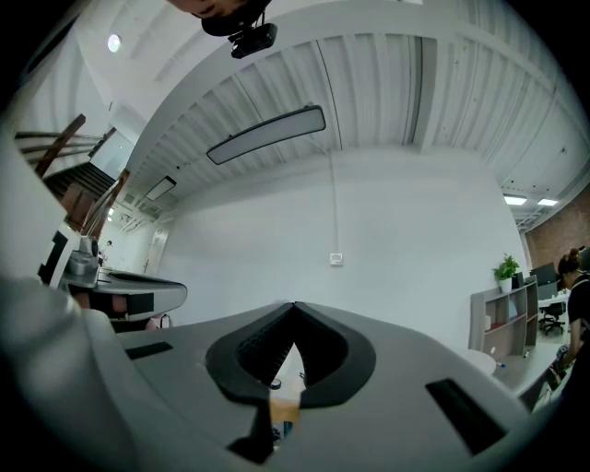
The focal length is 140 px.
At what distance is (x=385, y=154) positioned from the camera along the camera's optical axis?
4.014ft

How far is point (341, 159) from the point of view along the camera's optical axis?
54.74 inches

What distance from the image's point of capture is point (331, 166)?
1393 mm

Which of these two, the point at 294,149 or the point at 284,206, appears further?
the point at 294,149

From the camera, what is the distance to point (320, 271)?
1.010 m

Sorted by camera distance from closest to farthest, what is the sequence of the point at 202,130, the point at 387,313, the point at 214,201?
the point at 387,313
the point at 202,130
the point at 214,201

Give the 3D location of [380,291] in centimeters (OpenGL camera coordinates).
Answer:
(57.0, -38.5, -81.1)

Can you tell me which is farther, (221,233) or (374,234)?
(221,233)

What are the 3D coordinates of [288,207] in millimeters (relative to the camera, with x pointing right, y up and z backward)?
(-70, 262, -1358)

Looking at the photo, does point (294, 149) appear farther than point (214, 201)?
No

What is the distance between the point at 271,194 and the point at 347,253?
39.92 inches

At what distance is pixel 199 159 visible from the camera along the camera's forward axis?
1.633 m

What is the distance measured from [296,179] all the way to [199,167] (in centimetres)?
156.9

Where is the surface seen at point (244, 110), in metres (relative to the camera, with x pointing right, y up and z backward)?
(-0.503, 1.242, -1.074)

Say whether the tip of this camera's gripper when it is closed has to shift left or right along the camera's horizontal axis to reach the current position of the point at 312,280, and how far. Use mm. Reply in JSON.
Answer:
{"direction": "right", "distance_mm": 133}

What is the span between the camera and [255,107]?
1.054 metres

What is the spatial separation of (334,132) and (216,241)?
5.973 feet

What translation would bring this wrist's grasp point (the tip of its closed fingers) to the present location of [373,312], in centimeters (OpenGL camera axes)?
(52.3, -46.3, -66.7)

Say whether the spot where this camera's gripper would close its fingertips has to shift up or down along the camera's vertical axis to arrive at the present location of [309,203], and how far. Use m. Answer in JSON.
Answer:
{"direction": "up", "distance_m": 0.347}

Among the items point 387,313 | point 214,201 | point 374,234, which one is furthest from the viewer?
point 214,201

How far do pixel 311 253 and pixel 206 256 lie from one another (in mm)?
1280

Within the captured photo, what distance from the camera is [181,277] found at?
5.116 ft

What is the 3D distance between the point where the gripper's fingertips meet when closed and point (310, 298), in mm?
953

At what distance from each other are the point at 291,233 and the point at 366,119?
136.9 centimetres

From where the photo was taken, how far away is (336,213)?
1156 mm

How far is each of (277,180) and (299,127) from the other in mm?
718

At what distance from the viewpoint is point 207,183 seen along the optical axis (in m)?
2.140
